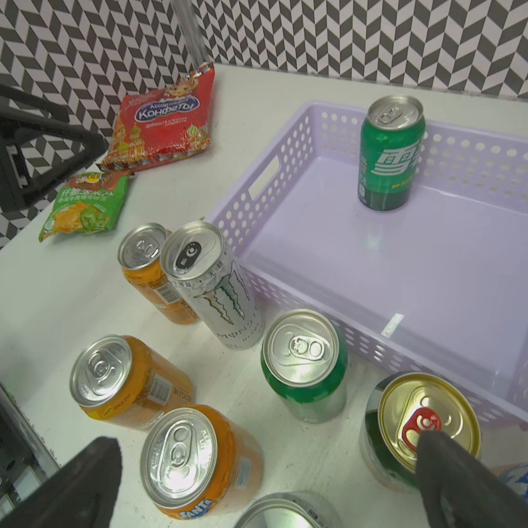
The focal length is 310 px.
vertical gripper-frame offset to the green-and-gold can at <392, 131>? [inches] 2.6 up
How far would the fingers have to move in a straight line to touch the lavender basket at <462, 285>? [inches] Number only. 12.9
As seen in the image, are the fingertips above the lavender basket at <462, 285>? no
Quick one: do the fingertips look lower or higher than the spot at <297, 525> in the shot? higher
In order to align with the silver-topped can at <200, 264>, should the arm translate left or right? left
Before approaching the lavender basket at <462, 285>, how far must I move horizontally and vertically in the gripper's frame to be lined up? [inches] 8.8 right / 2.9 down
